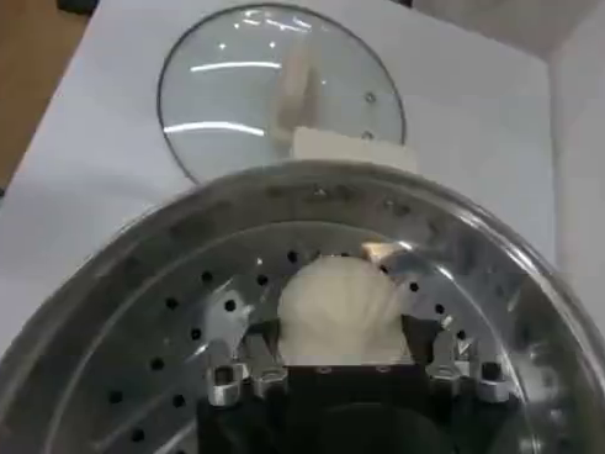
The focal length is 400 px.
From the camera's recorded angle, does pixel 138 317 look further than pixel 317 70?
No

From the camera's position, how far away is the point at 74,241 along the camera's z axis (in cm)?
37.9

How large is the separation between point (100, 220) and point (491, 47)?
0.56 metres

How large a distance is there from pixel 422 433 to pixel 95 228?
14.40 inches

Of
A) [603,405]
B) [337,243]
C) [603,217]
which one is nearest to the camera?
[603,405]

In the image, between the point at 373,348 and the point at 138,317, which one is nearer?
the point at 373,348

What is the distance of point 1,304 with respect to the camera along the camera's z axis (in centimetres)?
35.0

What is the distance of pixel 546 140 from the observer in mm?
527

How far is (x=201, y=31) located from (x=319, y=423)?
0.48m

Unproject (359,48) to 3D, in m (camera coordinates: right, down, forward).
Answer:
(0.072, -0.226, 0.509)

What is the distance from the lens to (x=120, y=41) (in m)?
0.46

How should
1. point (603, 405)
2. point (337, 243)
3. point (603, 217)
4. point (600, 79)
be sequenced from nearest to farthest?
point (603, 405) < point (337, 243) < point (603, 217) < point (600, 79)

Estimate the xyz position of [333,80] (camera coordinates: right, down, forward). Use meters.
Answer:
(0.038, -0.175, 0.484)

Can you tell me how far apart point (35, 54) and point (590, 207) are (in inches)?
55.60

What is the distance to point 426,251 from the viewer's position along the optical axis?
259mm

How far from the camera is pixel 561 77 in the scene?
0.56 m

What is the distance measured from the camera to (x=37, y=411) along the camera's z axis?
6.80 inches

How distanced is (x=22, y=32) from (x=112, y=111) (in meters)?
1.09

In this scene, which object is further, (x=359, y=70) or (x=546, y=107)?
(x=546, y=107)

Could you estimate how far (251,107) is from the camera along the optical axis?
17.92 inches

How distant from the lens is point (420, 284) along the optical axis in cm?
26.2

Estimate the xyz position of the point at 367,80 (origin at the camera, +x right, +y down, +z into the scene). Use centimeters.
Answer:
(8.1, -18.0, 49.4)

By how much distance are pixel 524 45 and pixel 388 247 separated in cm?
62.2
